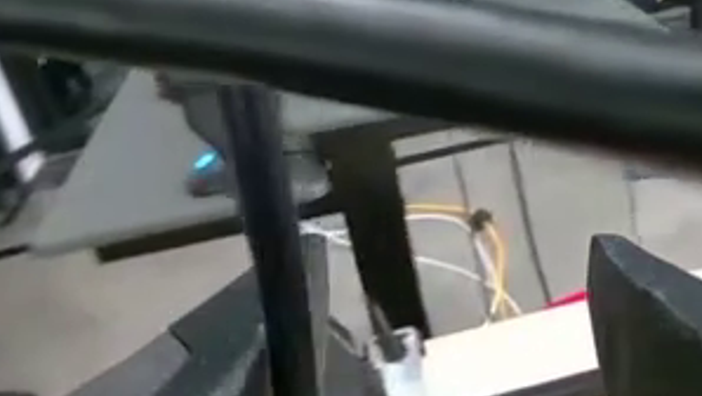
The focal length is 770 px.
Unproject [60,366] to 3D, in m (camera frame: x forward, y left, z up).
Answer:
(2.249, 0.822, -0.474)

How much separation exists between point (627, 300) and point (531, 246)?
2.14 meters

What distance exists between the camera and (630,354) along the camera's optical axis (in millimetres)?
91

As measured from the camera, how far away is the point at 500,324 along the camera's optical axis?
32.01 inches

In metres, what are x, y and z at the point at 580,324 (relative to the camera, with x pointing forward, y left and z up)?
(0.781, -0.236, -0.128)

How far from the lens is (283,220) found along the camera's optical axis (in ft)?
0.25

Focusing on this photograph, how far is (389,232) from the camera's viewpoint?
950 mm

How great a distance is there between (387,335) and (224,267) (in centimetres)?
176.6

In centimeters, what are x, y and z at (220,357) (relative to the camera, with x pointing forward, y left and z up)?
(7.1, 1.2, -1.4)

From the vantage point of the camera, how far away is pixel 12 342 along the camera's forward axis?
7.897 ft

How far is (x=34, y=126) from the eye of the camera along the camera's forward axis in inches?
128.32

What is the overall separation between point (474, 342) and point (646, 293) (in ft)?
2.40

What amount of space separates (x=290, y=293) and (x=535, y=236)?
2309 millimetres

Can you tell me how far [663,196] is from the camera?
2.33 meters

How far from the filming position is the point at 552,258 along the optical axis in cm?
221.7

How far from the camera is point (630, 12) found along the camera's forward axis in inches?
38.02
